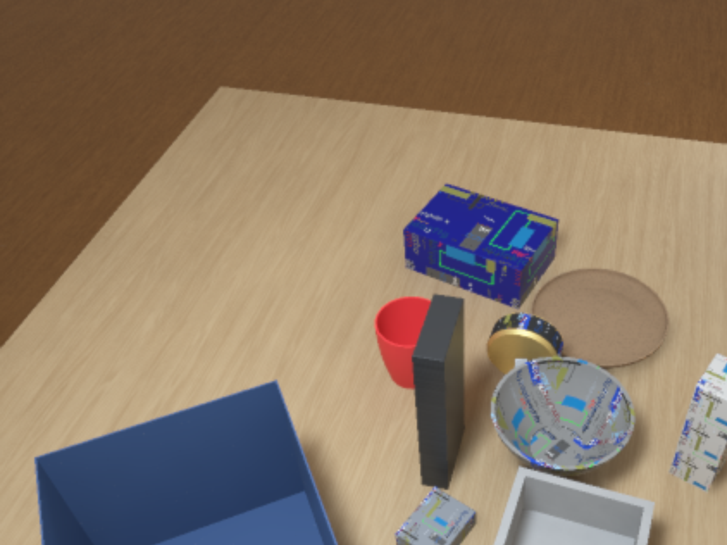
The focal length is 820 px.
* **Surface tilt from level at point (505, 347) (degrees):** 90°
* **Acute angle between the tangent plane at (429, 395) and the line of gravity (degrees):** 0°
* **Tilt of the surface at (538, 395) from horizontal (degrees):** 57°
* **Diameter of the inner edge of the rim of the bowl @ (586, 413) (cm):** 14 cm
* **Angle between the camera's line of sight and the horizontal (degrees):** 42°
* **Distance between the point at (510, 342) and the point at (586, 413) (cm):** 11 cm
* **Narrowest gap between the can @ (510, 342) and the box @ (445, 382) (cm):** 9 cm
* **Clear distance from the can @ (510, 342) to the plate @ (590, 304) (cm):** 1 cm
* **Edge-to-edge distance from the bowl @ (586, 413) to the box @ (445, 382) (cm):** 3 cm
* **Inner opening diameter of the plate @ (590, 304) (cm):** 17 cm
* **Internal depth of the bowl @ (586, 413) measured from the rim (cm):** 7 cm
